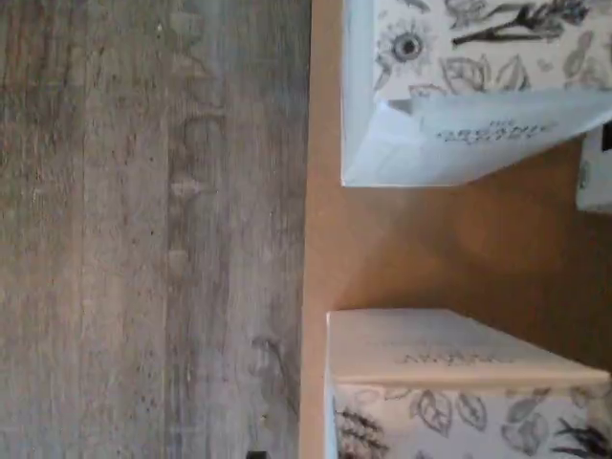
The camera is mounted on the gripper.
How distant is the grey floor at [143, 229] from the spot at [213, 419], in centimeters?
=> about 13.4 cm
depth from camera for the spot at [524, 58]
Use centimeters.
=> about 12.7 cm
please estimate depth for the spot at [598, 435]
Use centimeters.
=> about 12.4 cm
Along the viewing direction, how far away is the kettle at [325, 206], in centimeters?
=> can't see any kettle
